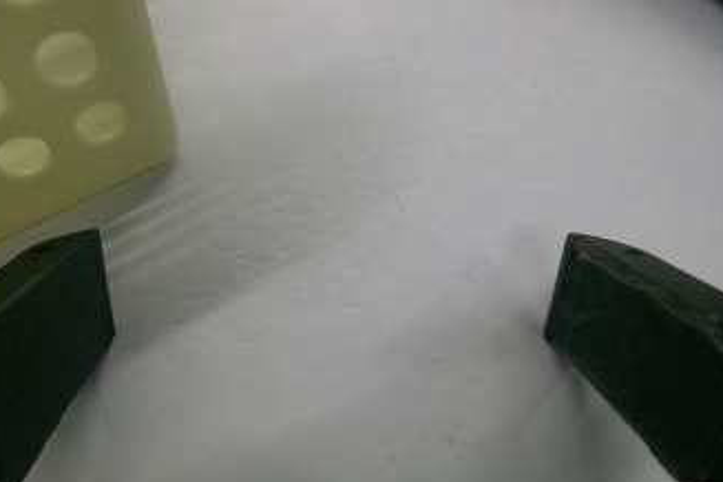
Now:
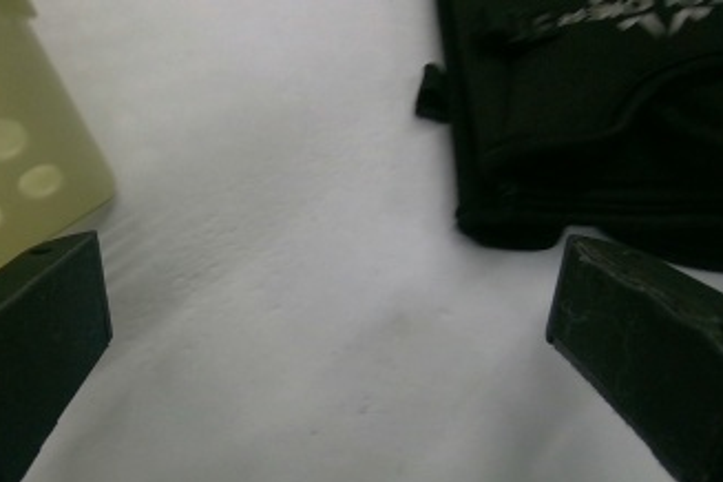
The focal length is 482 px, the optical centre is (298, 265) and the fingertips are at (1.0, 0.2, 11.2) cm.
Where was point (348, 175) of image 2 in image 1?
[442, 165]
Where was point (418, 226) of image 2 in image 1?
[518, 230]
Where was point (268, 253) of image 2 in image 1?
[347, 241]
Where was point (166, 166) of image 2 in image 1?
[236, 131]
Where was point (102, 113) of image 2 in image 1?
[169, 66]
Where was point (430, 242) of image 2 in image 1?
[528, 246]
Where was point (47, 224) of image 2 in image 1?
[99, 177]
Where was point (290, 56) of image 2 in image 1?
[384, 28]
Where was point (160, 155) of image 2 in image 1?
[229, 118]
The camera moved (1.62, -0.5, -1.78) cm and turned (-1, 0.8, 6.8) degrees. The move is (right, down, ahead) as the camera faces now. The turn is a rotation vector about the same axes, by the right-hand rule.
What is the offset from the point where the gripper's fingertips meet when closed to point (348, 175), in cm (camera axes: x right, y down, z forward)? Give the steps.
Same point in image 1: (442, 165)
Lens distortion: small
Without the rotation = (442, 165) rotated by (1, -0.8, -6.8) degrees = (422, 141)
Disparity in x = 422 - 348 = 74 px
Pixels from centre = 422 - 298 = 124 px
Depth = (focal length * move right - pixels from centre * move ahead) / disparity = (482 * 1.62 - 124 * (-1.78)) / 74 = (780.84 - (-220.72)) / 74 = 1001.56 / 74 = 13.5 cm
Right of the camera = (x - centre x) * depth / focal length = (348 - 298) * 13.5 / 482 = 1.4 cm
Down from the camera = (y - centre y) * depth / focal length = (175 - 265) * 13.5 / 482 = -2.5 cm
Offset = (right, down, depth) - fingertips = (1.4, -2.5, 13.5) - (1.0, 0.2, 11.2) = (0.4, -2.7, 2.3) cm
Between the fingers? no
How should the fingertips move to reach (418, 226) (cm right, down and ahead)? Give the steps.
Same point in image 1: (518, 230)
Lens distortion: small
Without the rotation = (518, 230) rotated by (1, -0.8, -6.8) degrees = (504, 196)
Disparity in x = 504 - 418 = 86 px
Pixels from centre = 504 - 298 = 206 px
Depth = (focal length * move right - pixels from centre * move ahead) / disparity = (482 * 1.62 - 206 * (-1.78)) / 86 = (780.84 - (-366.68)) / 86 = 1147.52 / 86 = 13.3 cm
Right of the camera = (x - centre x) * depth / focal length = (418 - 298) * 13.3 / 482 = 3.3 cm
Down from the camera = (y - centre y) * depth / focal length = (226 - 265) * 13.3 / 482 = -1.1 cm
Offset = (right, down, depth) - fingertips = (3.3, -1.1, 13.3) - (1.0, 0.2, 11.2) = (2.3, -1.3, 2.1) cm
Between the fingers? no
